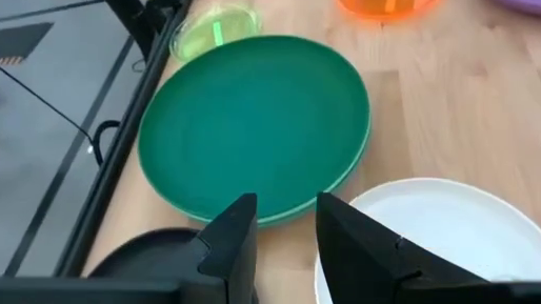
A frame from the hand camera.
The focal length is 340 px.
<question>Can you tell if the spot at (259, 297) is more than 200 millimetres away from the camera? Answer yes or no.</question>
<answer>Yes.</answer>
<question>In this photo, does the spot at (525, 144) lie less than 200 millimetres from the point the shot was taken from? Answer yes or no.</question>
<answer>No.</answer>
<question>What's the front-to-back distance from the spot at (65, 252) to the spot at (269, 62), relative to the camera?</question>
<answer>68 millimetres.</answer>
<question>Is the spot at (22, 258) at a shallower depth than the spot at (306, 302)? Answer yes or no.</question>
<answer>No.</answer>
<question>Distance of the spot at (407, 104) from the lens?</question>
<answer>394 millimetres.</answer>
<question>What distance is there between the spot at (269, 62) and the spot at (259, 297)?</question>
<answer>278 millimetres.</answer>
